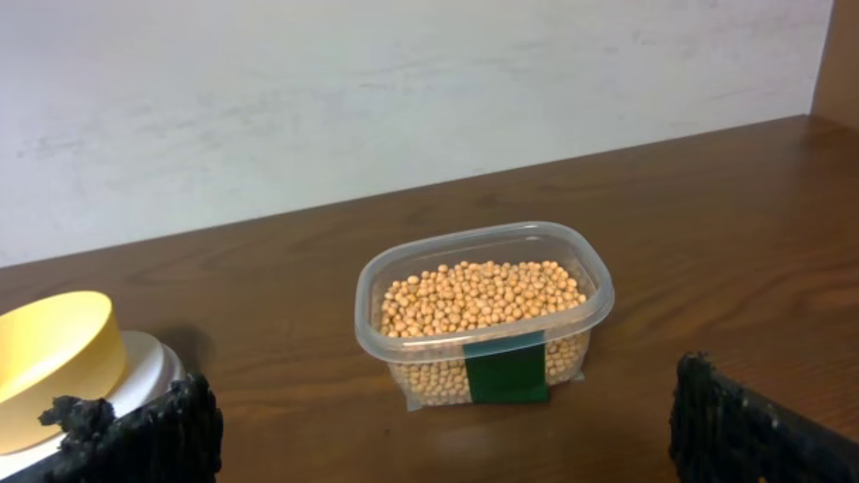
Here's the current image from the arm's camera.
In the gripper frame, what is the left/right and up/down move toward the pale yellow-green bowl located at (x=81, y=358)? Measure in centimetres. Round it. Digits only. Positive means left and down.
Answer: (22, 11)
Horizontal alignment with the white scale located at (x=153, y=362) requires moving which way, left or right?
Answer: left
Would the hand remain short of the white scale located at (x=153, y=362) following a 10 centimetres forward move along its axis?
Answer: yes
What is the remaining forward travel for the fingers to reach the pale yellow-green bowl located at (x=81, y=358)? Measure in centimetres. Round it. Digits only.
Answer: 15
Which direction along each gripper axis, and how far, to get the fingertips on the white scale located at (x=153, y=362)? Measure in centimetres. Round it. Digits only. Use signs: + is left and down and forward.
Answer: (21, 14, 20)
